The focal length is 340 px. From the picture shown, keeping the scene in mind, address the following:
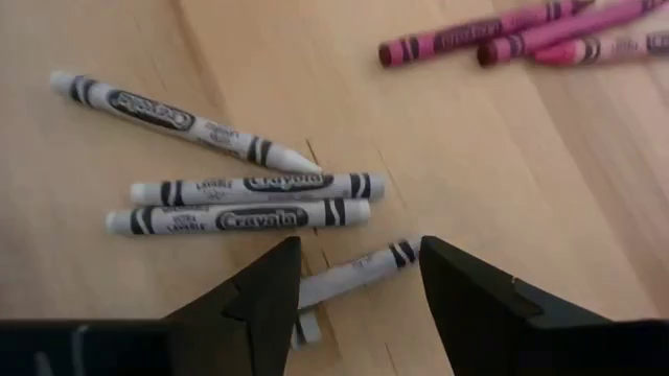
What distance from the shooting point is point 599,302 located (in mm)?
117

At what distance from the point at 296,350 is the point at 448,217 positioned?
0.067 metres

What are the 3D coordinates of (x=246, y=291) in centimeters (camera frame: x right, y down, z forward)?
(-1.7, 2.0, 6.7)

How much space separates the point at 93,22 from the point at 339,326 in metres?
0.134

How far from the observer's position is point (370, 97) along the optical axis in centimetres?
12.2

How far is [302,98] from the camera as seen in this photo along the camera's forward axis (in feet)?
0.392

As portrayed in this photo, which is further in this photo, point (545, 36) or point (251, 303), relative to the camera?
point (545, 36)

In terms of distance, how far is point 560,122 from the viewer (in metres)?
0.127

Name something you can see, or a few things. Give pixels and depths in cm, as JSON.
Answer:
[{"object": "grey crayon", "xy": [355, 274], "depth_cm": 11.0}]

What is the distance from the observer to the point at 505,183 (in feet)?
0.396

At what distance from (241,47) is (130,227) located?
0.233ft

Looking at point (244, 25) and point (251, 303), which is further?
point (244, 25)

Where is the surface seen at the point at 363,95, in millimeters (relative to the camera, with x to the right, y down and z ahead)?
(11, -34, 122)

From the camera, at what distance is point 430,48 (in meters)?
0.122

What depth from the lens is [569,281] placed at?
0.117 metres

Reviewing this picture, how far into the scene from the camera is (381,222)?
0.115 metres

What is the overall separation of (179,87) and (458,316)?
112mm

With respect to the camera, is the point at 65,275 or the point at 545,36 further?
the point at 545,36
